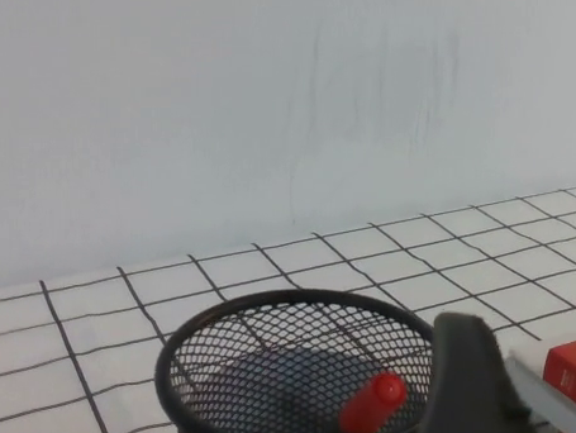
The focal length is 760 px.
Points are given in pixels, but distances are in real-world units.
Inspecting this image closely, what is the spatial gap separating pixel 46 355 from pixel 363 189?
0.871 feet

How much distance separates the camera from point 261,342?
0.274 meters

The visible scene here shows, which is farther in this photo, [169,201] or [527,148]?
[527,148]

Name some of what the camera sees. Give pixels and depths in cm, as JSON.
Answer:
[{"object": "red pen", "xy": [371, 403], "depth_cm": 19.8}, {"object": "pen holder", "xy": [294, 382], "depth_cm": 28.1}]

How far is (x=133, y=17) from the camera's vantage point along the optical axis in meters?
0.474

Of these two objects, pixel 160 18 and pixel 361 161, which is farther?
pixel 361 161

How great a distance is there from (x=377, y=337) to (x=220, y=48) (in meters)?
0.289

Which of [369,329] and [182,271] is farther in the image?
[182,271]

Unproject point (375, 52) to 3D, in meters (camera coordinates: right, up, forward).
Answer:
(0.063, 0.118, 0.548)

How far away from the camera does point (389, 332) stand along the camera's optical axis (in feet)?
0.873

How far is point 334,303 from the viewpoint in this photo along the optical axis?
10.88 inches

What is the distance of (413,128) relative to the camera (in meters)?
0.586

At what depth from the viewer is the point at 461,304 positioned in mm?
477

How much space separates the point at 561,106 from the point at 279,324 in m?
0.448

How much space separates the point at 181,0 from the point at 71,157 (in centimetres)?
12.0

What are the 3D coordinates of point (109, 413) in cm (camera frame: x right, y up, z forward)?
(-8.7, -9.6, 38.3)

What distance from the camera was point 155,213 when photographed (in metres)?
0.528

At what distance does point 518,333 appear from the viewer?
17.45 inches
